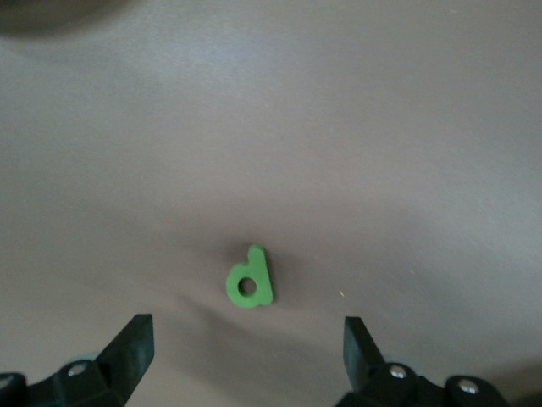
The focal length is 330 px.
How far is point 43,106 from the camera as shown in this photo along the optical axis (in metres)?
0.174

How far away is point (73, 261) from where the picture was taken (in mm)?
187

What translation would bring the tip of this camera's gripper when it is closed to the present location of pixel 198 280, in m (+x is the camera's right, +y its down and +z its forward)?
(-0.031, -0.017, 0.021)

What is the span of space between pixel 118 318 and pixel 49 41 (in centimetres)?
15.5

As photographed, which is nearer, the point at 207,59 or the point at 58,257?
the point at 207,59

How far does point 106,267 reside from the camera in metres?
0.186

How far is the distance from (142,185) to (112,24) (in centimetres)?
8.3

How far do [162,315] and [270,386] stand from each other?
0.076m

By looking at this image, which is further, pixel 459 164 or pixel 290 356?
pixel 290 356

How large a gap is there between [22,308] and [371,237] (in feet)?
0.680

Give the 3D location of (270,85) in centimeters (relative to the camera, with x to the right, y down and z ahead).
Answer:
(-0.1, -6.1, 16.6)

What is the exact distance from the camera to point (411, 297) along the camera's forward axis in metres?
0.180

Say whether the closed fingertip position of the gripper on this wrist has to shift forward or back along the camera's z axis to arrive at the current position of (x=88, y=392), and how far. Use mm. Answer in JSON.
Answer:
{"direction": "back", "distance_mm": 73}

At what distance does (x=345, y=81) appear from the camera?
0.539 feet

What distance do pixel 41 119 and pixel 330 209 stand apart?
0.536 ft

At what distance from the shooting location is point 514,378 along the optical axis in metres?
0.185

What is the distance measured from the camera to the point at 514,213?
17.0cm

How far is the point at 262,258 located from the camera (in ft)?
0.567

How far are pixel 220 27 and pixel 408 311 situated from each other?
0.181 metres

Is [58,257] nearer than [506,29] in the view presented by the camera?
No

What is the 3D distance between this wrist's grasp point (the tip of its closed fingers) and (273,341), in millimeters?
33

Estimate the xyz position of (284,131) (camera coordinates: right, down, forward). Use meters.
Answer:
(0.006, -0.038, 0.169)

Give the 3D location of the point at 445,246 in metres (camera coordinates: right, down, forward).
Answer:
(0.092, 0.022, 0.175)

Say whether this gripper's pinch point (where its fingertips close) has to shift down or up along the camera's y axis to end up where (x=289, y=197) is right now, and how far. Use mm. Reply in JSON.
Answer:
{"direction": "up", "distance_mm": 63}

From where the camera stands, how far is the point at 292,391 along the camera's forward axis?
0.632 feet
